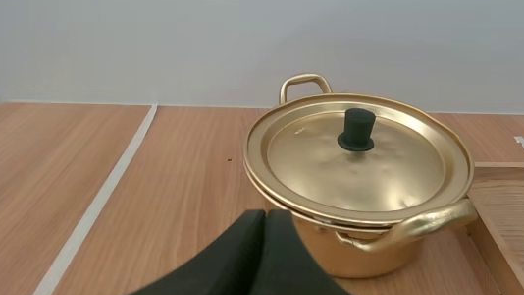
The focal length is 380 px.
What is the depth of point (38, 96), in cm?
47.1
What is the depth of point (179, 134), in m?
0.429
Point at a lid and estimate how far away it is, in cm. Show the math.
Location: (357, 160)
Edge pixels: (253, 126), (463, 196)
Span in the image = sqrt((463 - 253)^2 + (196 - 126)^2) = 221 px
Real span: about 16.5 cm
Depth = focal length * real span / span in the image = 380 * 16.5 / 221 = 28.4 cm
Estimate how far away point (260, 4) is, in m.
0.426
